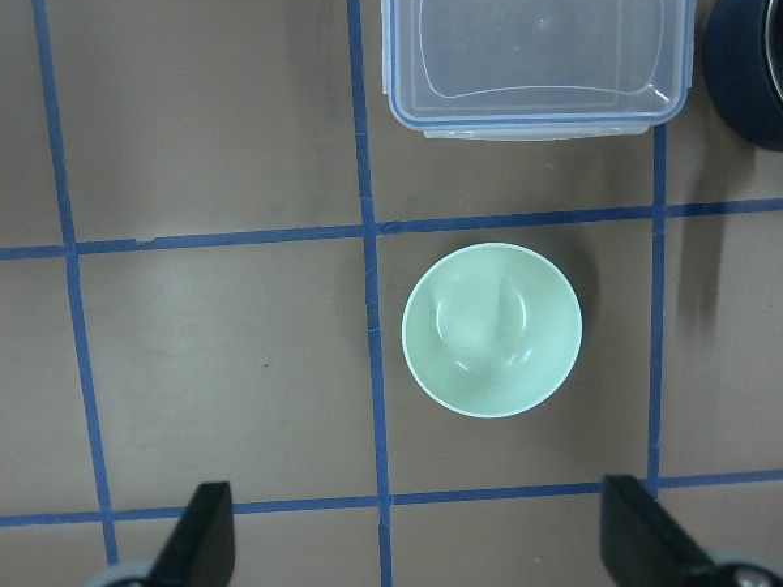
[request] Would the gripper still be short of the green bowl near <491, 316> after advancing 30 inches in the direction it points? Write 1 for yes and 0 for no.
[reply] 0
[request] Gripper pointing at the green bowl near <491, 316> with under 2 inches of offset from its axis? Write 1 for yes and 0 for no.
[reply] 0
